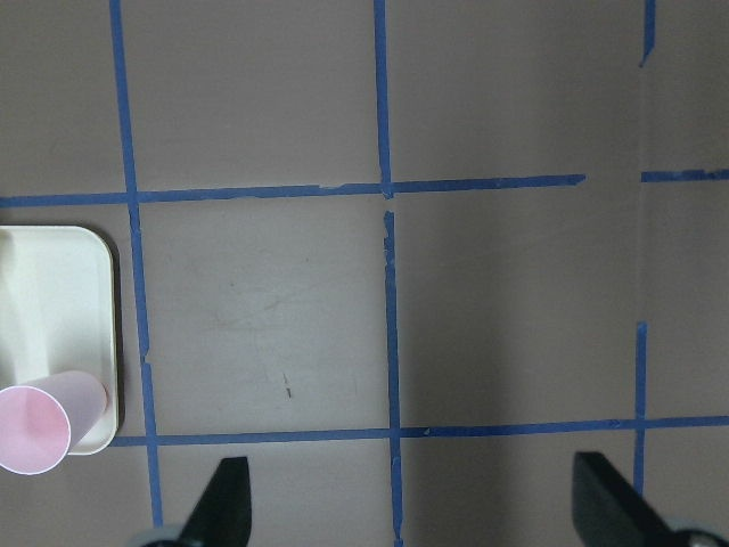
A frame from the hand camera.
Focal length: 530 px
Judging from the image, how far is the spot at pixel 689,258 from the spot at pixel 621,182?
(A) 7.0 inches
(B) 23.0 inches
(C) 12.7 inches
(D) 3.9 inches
D
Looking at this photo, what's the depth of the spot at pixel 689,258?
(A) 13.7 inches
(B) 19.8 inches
B
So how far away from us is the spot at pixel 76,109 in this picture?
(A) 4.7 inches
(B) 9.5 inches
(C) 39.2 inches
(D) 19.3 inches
D
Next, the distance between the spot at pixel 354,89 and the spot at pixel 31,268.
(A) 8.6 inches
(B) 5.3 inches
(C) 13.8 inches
C
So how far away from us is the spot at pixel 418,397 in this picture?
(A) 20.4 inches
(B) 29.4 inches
A
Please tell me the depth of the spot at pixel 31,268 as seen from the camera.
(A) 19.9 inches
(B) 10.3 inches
A
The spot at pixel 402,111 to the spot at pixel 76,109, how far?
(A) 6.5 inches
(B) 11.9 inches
B
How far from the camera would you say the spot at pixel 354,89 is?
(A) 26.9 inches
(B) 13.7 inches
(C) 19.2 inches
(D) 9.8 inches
C
